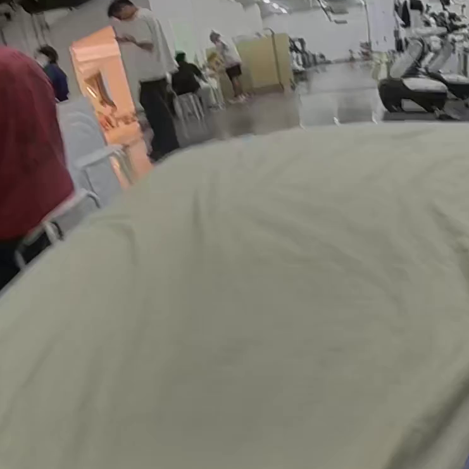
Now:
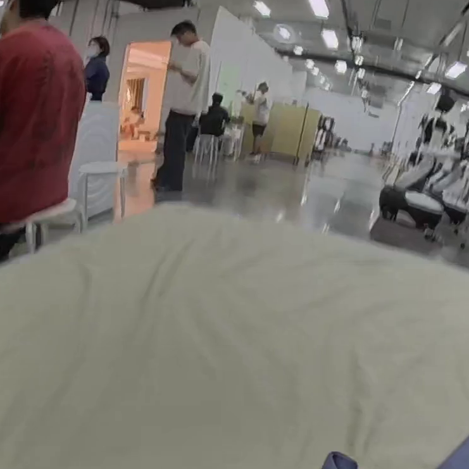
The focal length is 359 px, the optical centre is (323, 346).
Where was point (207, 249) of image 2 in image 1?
[237, 168]
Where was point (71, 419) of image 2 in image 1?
[161, 349]
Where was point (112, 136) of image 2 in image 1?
[93, 127]
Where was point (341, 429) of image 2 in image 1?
[455, 271]
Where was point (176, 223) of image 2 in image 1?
[194, 162]
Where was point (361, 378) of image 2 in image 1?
[450, 224]
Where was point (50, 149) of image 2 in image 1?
[40, 148]
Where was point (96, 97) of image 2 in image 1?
[63, 98]
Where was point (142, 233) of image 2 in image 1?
[164, 180]
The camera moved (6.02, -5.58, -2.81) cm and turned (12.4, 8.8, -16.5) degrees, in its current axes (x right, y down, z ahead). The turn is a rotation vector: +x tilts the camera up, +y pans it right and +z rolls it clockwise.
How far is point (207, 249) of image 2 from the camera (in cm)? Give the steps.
Match in image 1: (237, 168)
Lens distortion: too large to triangulate
Depth by eye ≈ 72.9 cm
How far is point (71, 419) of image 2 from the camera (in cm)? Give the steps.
Match in image 1: (161, 349)
Lens distortion: too large to triangulate
Depth by eye ≈ 29.0 cm
